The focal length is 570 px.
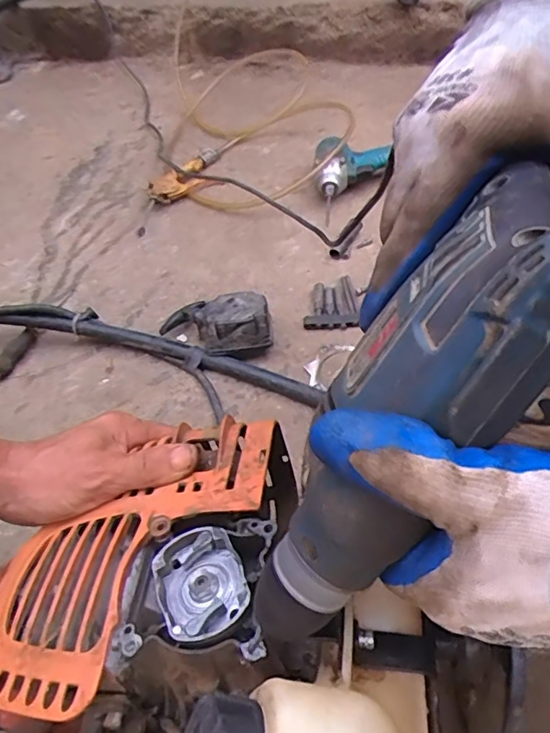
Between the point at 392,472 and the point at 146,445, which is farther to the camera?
the point at 146,445

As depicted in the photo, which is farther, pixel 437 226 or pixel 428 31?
pixel 428 31

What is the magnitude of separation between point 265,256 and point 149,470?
1.776 feet

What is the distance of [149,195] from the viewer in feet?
3.081

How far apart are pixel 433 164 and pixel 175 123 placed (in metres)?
1.025

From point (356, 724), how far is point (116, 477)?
200mm

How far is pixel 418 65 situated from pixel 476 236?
1.167m

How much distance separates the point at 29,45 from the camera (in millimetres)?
1558

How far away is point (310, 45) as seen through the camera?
120.2cm

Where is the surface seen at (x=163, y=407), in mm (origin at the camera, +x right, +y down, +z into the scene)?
(-134, 49, 680)

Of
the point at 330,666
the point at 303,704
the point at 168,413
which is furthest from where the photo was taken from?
the point at 168,413

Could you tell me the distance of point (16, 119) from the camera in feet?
4.318

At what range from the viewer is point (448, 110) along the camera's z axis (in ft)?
0.736

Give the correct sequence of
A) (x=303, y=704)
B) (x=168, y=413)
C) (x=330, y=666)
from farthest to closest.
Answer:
1. (x=168, y=413)
2. (x=330, y=666)
3. (x=303, y=704)

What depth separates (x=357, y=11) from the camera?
1.192 metres

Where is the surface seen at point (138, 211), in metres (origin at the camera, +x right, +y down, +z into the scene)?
(-0.232, -0.265, 0.964)

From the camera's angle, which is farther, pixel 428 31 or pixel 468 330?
pixel 428 31

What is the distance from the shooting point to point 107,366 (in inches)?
29.12

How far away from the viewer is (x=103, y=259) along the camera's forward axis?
0.905 m

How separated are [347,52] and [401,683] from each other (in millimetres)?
1240

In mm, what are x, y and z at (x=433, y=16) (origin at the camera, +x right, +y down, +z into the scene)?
(324, -714, 1154)

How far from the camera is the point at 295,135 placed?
3.488ft

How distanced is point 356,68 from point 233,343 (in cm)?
81.6
